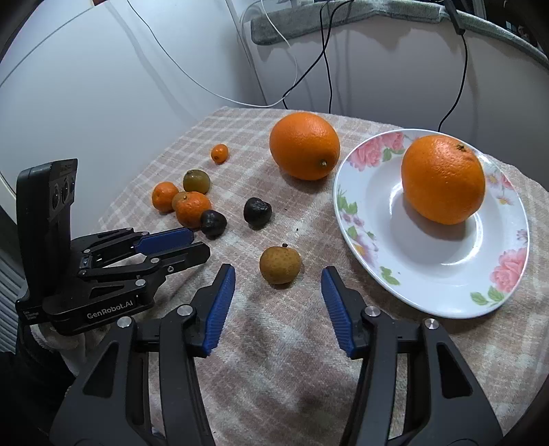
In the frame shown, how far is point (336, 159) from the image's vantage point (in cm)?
17.9

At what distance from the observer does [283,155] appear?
18.6 centimetres

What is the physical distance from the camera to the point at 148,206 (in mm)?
263

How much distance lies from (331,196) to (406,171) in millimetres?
76

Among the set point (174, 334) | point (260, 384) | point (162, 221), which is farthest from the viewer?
point (162, 221)

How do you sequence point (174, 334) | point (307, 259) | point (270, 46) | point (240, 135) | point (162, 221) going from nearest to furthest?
point (174, 334) < point (307, 259) < point (162, 221) < point (240, 135) < point (270, 46)

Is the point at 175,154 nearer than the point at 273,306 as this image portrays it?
No

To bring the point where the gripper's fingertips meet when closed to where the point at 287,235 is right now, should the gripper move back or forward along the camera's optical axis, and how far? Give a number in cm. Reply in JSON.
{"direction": "forward", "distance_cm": 4.7}

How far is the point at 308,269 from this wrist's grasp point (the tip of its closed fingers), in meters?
0.033

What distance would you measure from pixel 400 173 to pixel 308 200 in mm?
92

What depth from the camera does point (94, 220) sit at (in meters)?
0.303

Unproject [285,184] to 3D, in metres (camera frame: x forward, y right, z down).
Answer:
(0.216, 0.010, -0.034)

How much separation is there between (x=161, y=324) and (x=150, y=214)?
0.226 m

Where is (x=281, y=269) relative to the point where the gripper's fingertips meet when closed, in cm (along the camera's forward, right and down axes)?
(0.5, 0.2, -0.2)

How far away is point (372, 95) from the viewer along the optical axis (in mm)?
352

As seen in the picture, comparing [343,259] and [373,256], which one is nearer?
[373,256]

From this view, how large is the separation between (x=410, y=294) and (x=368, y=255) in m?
0.035

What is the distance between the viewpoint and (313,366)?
104 mm

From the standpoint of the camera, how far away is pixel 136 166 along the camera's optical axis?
351 mm

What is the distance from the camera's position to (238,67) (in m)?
0.441

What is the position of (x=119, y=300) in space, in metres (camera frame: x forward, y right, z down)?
(0.092, -0.092, 0.049)

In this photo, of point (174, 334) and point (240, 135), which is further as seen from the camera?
point (240, 135)

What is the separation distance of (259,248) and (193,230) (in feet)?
0.263

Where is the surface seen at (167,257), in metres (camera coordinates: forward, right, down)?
(0.144, -0.082, 0.031)

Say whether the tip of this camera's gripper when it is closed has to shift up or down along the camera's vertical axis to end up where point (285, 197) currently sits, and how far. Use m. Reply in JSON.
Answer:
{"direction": "up", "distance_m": 0.055}

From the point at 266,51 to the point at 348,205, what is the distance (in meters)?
0.485

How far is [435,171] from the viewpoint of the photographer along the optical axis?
10.6 centimetres
